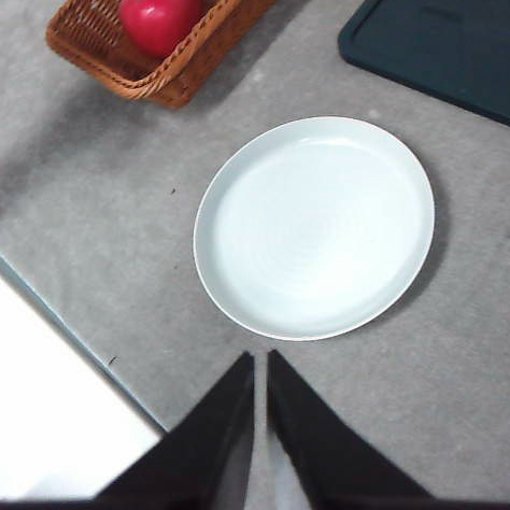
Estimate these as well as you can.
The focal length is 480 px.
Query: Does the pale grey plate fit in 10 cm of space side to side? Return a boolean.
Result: False
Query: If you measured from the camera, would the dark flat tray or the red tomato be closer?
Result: The dark flat tray.
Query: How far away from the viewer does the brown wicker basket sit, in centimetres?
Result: 42 cm.
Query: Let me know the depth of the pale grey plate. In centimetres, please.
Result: 38 cm.
